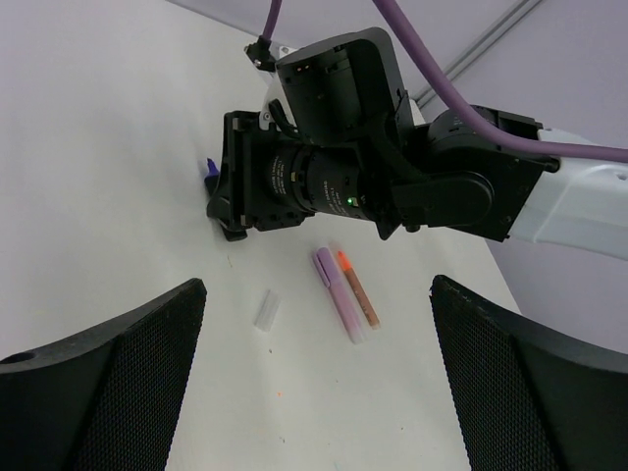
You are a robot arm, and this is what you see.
**Robot, how far forward along the gripper's pointing direction is the orange pen at pixel (x=363, y=299) from your fingertips, in m? Tell me briefly.**
Around 0.16 meters forward.

**Robot, how far forward along the gripper's pointing direction is the lilac pen at pixel (x=324, y=260) from your fingertips, in m? Tell me briefly.**
Around 0.19 meters forward.

**Is the gripper currently to the right of the orange pen at pixel (x=363, y=299), so that it must move left?**
no

